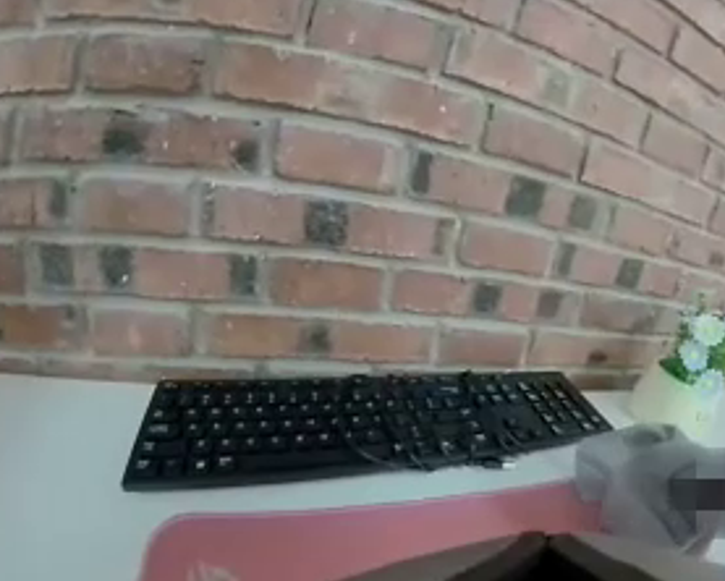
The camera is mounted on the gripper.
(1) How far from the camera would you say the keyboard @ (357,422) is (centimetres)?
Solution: about 34 cm
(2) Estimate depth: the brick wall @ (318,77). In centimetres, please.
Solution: about 35 cm
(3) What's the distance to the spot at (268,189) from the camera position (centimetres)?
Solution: about 37 cm
